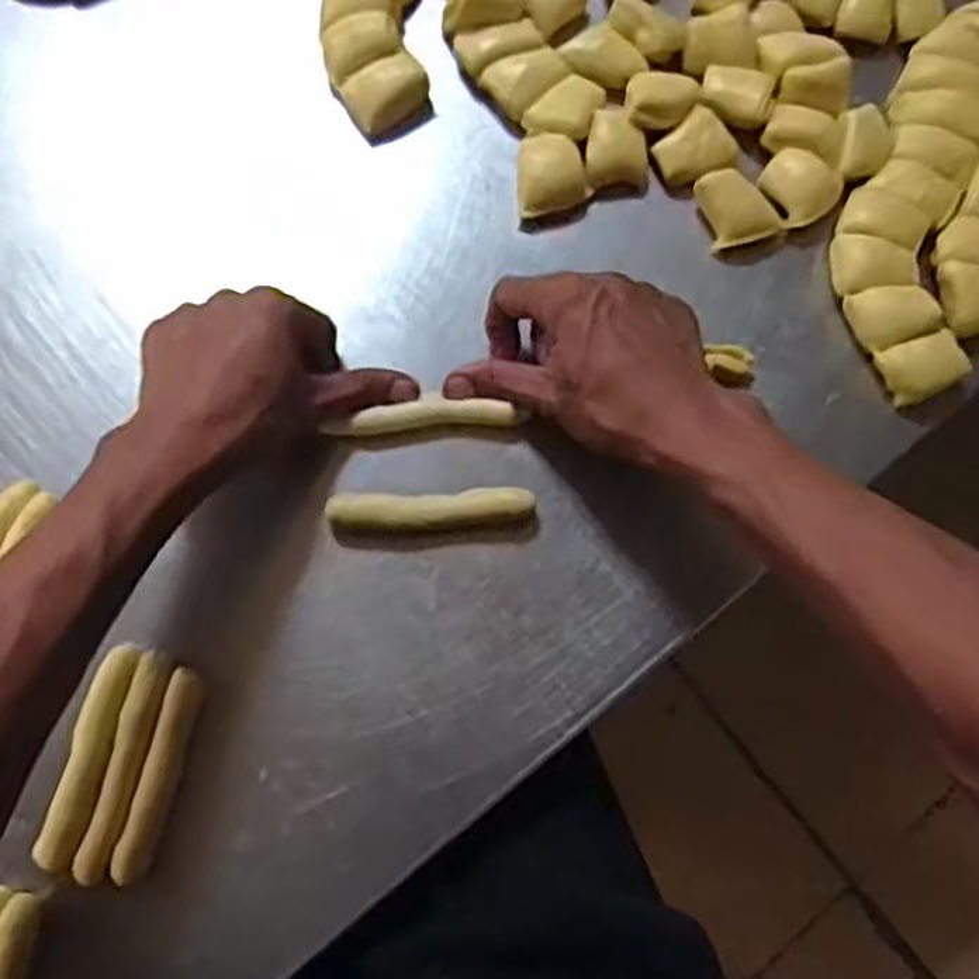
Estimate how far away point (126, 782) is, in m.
0.410
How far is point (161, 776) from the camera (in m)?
0.411
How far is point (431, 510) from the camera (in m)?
0.452
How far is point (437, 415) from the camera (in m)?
0.476
